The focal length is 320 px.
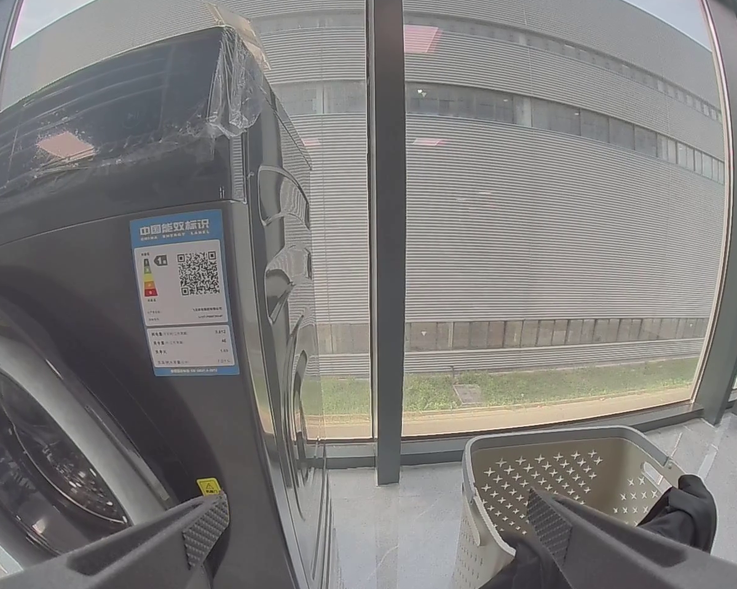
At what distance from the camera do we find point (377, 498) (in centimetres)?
77.0

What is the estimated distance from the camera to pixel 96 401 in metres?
0.16

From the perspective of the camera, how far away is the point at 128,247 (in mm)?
181

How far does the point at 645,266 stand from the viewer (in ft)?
2.95

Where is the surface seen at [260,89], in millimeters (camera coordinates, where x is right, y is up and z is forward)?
(-81, 158, 218)

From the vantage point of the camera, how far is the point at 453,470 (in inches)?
34.31

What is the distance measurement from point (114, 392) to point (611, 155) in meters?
1.25

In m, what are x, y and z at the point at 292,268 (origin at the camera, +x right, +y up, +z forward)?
(-0.088, 0.031, 0.371)

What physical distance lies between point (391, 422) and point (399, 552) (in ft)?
1.06

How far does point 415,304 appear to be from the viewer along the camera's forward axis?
88.6 centimetres

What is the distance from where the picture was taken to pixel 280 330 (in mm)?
292

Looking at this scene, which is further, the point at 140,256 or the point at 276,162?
the point at 276,162

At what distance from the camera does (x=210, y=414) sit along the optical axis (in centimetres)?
20.7

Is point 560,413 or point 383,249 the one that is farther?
point 560,413

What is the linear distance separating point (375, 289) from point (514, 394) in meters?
0.62

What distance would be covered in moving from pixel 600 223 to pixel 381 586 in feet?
3.79

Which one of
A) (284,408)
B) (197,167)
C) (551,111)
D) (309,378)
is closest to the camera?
(197,167)

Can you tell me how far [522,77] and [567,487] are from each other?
1042mm

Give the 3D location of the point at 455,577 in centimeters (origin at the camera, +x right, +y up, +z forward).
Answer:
(17.9, -56.9, 48.2)

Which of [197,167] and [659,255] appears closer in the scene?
[197,167]

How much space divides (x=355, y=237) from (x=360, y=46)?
20.60 inches

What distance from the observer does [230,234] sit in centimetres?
18.8

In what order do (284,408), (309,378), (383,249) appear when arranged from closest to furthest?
1. (284,408)
2. (309,378)
3. (383,249)
